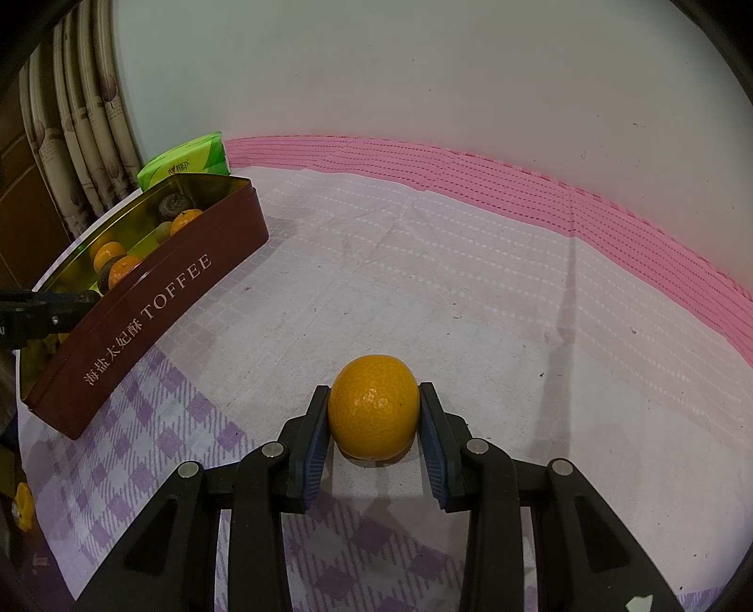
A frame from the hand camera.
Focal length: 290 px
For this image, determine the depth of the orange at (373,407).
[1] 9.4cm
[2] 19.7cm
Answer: 1
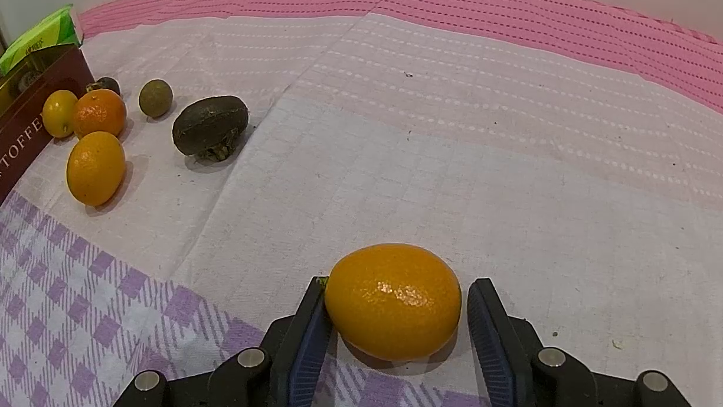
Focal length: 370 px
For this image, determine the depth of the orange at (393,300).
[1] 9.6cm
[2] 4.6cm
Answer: 1
